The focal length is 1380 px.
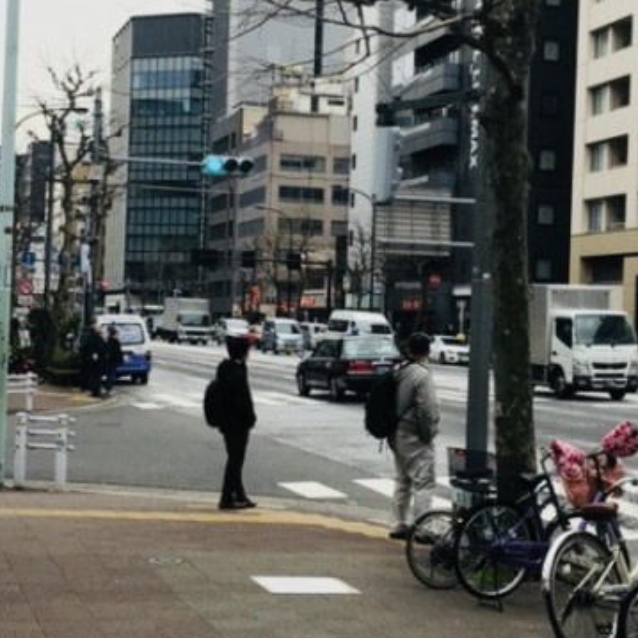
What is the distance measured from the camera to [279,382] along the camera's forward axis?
140ft

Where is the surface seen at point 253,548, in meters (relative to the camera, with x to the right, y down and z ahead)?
(-0.54, 1.89, 11.45)

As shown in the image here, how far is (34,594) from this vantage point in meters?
9.04

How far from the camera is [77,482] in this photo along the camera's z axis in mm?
17711

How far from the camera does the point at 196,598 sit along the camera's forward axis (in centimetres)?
905

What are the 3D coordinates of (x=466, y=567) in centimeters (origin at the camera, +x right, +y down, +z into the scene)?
(101, 170, 939)

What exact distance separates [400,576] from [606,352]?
27.9 m

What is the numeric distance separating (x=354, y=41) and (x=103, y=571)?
4391 millimetres

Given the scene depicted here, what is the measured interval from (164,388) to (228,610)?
30.6m

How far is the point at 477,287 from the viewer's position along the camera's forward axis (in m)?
12.4

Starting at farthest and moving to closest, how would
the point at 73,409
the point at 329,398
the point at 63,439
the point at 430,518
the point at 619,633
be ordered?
the point at 329,398 → the point at 73,409 → the point at 63,439 → the point at 430,518 → the point at 619,633

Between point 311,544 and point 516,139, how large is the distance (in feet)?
12.6

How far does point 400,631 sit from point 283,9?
5.33m

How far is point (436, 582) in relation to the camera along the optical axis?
32.1 ft

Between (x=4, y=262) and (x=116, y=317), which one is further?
(x=116, y=317)

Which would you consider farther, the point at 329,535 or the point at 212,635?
the point at 329,535

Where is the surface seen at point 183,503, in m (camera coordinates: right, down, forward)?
(-1.49, 2.04, 15.40)

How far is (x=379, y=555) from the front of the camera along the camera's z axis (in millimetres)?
11301

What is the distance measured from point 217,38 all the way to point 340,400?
63.3 ft

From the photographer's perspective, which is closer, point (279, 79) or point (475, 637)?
point (475, 637)

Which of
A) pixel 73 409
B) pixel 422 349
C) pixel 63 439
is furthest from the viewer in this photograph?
pixel 73 409

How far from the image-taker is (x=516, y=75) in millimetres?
10902

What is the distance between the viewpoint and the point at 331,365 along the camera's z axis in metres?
34.4
